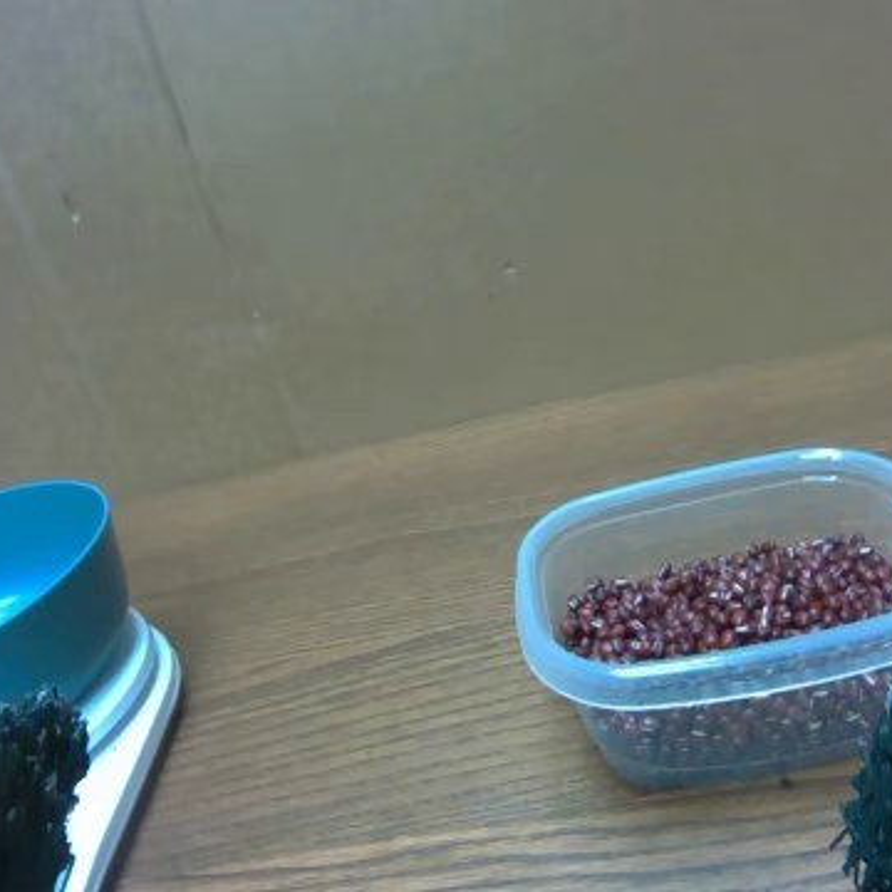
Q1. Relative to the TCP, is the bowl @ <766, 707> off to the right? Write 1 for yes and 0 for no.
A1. 1

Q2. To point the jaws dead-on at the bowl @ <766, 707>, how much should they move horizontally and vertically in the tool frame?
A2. Right 9.2 cm, down 11.6 cm

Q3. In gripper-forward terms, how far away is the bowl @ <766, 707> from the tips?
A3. Around 13.1 cm

